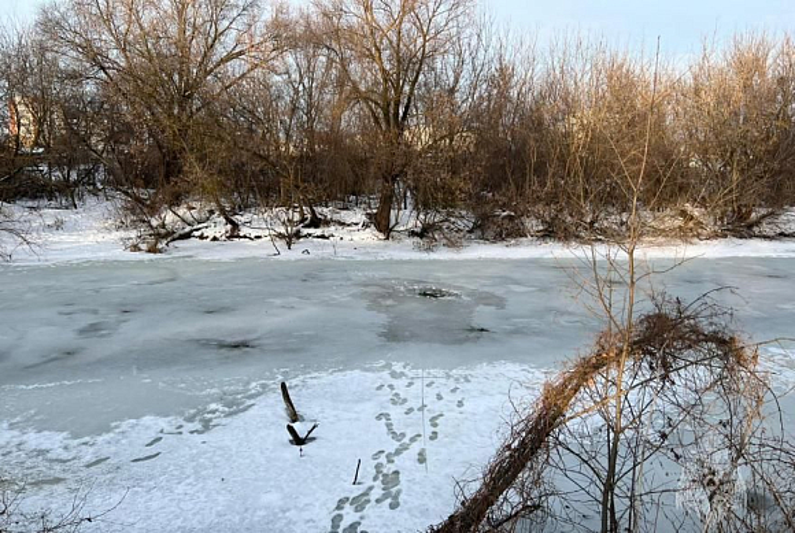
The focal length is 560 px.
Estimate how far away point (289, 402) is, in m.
4.570
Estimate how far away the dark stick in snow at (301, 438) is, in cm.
414.5
